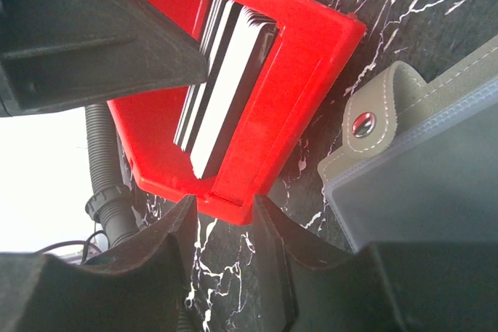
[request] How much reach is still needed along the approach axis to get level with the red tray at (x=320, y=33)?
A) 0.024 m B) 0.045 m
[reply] A
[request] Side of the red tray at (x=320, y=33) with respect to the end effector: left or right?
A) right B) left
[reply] A
